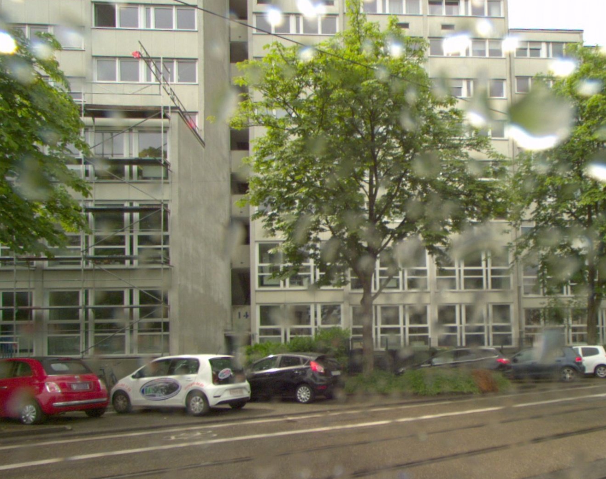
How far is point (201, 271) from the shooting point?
21.7m

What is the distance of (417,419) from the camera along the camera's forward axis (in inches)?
342

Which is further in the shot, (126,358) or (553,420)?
(126,358)

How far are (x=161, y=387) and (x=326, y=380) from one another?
4.34 metres

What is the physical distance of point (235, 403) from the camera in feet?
33.3

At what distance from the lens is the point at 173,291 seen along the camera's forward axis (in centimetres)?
1884

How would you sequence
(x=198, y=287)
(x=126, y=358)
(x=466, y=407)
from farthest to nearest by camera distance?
(x=198, y=287)
(x=126, y=358)
(x=466, y=407)

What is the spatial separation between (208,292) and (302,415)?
13.6 meters

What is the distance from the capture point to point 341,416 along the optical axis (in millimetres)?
9527

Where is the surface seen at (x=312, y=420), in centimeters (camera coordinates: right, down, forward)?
(19, 415, 922)

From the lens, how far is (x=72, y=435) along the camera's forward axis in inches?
348

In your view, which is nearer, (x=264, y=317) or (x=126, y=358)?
(x=126, y=358)

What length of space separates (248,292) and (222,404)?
817 inches

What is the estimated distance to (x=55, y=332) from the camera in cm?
1962

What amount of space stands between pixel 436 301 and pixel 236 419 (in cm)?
1881

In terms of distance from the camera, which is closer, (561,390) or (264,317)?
(561,390)

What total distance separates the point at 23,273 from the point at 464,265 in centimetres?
2269

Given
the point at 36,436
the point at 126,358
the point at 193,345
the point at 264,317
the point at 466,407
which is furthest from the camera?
the point at 264,317

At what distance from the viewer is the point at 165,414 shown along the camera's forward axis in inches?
449

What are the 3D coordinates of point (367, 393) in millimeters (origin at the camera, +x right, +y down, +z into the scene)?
(2120, 5031, 13099)

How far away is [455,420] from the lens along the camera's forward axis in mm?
8323

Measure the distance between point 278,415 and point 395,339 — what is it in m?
17.0

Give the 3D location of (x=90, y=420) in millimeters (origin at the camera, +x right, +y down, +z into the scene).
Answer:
(-5010, 4311, 10311)
